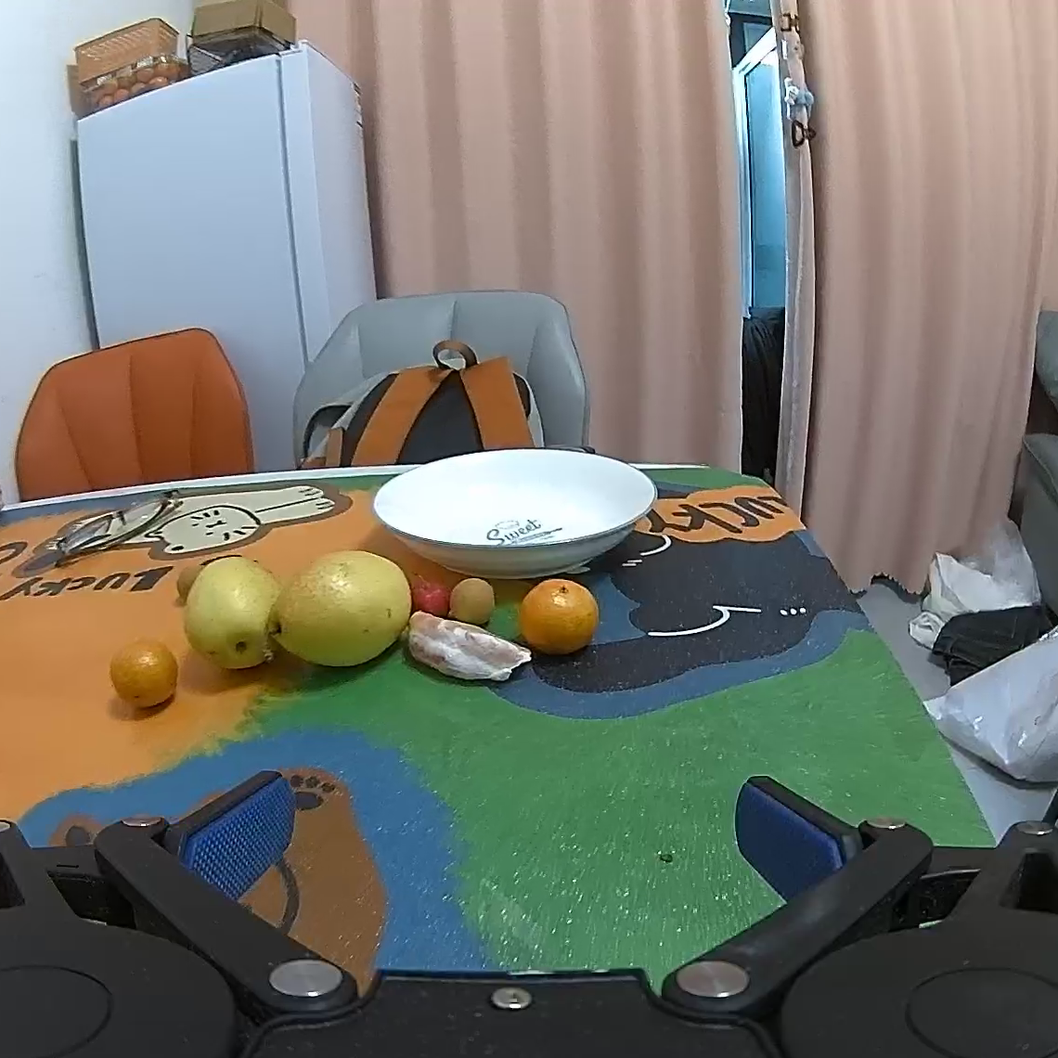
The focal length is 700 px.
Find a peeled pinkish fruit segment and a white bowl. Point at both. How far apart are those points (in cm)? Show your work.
Peeled pinkish fruit segment: pixel (462, 651), depth ≈ 35.4 cm
White bowl: pixel (509, 512), depth ≈ 54.5 cm
Gap across the image ≈ 10.1 cm
Depth gap = 54.5 - 35.4 = 19.1 cm
Straight-line distance = √(gap across the image² + depth gap²) = √(10.1² + 19.1²) = 21.6 cm
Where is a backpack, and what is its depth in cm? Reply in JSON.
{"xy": [457, 404], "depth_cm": 94.2}
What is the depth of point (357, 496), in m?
0.629
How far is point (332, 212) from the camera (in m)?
1.189
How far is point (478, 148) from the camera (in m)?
1.402
